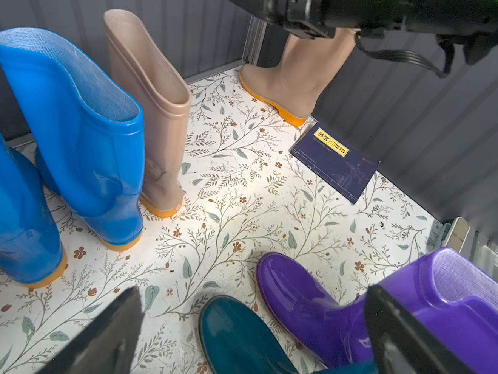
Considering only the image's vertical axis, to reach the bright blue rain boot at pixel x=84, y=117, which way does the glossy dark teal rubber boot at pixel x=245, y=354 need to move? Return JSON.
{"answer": "up"}
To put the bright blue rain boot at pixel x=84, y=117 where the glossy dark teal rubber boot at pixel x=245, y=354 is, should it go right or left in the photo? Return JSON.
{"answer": "right"}
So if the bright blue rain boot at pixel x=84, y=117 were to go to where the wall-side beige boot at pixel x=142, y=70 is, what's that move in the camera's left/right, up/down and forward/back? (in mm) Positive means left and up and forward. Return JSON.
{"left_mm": -33, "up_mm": 50, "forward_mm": 39}
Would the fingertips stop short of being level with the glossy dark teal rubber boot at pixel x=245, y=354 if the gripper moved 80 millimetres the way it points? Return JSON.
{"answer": true}
